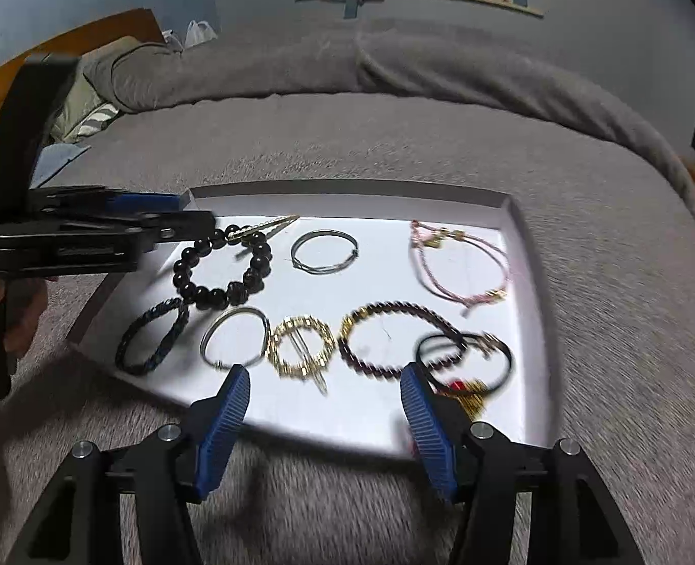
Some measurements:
How far does the gold round clip at x=301, y=352 lie from the point of view of this shot?
Answer: 0.180 m
Can you tell how far the pearl hair clip at x=264, y=226 is from the camera?
Answer: 0.261 m
From the camera, how far is point x=397, y=50?
Answer: 0.511 m
Judging by depth only, is point x=362, y=98 nearer to the viewer than the white tray at x=356, y=419? Write 1 for yes and 0 for no.
Answer: 0
What depth would a depth sensor at the camera report for point x=386, y=46?
Answer: 0.521 m
